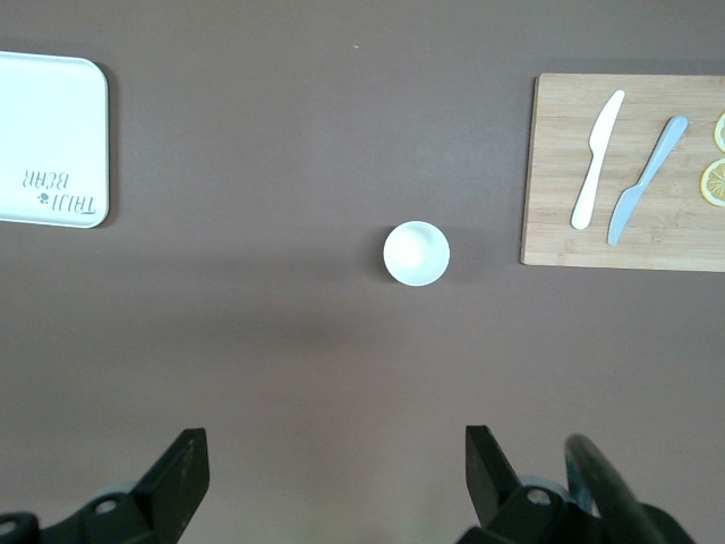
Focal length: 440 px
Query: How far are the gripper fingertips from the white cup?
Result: around 43.4 cm
